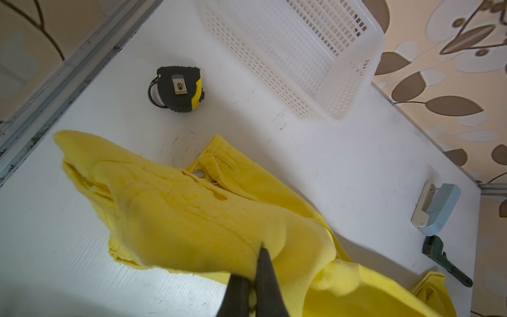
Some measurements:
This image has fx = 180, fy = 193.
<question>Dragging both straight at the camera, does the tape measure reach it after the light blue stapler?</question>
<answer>no</answer>
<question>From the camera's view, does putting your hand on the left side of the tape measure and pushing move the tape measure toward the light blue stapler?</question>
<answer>yes</answer>
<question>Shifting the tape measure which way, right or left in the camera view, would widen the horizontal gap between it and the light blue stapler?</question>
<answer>left</answer>
